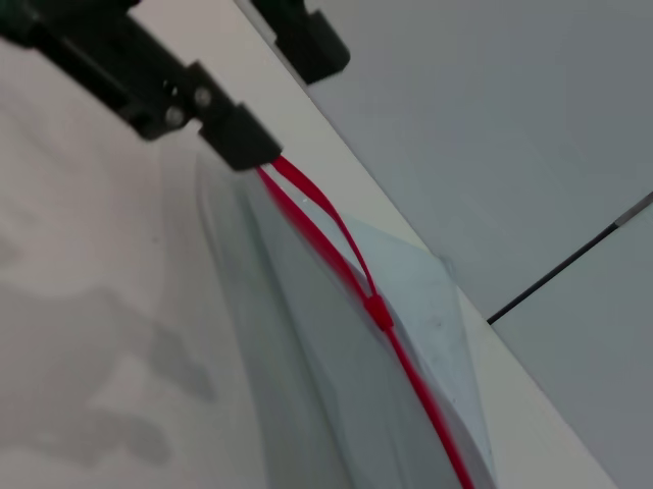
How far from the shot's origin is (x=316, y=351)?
1.091 feet

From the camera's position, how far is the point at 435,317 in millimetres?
411

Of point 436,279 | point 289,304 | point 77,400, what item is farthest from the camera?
point 436,279

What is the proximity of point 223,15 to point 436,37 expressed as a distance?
7.64 inches

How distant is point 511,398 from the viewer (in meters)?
0.400

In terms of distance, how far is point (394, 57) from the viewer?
441mm

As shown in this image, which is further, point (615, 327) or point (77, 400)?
point (615, 327)

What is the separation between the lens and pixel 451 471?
33.2 cm

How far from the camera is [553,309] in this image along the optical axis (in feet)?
1.325

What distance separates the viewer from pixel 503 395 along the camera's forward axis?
0.398 meters

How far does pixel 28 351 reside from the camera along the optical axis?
25.2 cm

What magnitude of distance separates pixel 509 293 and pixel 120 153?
0.264m

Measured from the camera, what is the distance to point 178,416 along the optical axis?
0.882 ft

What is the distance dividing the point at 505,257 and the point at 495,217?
1.10 inches

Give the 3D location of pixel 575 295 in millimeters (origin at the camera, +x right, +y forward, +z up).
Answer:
(153, 392, -32)

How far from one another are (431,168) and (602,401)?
191mm

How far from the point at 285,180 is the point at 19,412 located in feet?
0.731

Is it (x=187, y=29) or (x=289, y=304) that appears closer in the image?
(x=289, y=304)

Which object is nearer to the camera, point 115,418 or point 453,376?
point 115,418

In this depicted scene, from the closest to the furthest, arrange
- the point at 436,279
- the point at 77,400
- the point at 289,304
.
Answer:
1. the point at 77,400
2. the point at 289,304
3. the point at 436,279

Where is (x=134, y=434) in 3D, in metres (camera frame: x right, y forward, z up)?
(-0.081, 0.254, -0.077)

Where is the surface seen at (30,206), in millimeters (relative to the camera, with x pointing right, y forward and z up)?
(-144, 295, 19)
